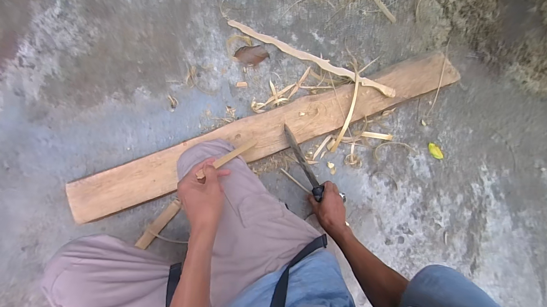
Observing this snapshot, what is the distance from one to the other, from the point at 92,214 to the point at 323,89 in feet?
2.352

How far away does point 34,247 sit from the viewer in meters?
0.660

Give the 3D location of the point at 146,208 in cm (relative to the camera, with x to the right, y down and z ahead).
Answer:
(-36.0, 15.5, 68.5)

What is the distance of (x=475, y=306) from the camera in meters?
0.253

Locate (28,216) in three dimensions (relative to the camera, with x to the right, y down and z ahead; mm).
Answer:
(-675, 175, 665)

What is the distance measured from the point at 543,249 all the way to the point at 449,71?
60.5 cm

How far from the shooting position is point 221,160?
1.677 feet

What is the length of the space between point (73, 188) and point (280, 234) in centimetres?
56.4

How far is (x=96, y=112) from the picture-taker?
0.703 metres

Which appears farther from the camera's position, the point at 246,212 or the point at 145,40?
the point at 145,40

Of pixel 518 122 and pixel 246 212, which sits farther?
pixel 518 122

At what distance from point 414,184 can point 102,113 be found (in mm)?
941

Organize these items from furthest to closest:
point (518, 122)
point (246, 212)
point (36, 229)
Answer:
point (518, 122) > point (36, 229) > point (246, 212)

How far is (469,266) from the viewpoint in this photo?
70.7 cm

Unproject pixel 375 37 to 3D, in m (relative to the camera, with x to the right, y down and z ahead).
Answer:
(0.319, -0.365, 0.755)

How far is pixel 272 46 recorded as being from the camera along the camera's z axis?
73.6 centimetres

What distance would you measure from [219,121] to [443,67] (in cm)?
65.8

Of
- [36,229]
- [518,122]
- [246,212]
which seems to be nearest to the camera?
[246,212]

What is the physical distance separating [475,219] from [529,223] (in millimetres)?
171

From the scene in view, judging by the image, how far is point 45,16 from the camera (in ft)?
2.346

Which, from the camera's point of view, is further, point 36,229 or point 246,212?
point 36,229

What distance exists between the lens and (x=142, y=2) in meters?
0.736

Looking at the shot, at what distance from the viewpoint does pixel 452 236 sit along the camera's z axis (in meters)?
0.711
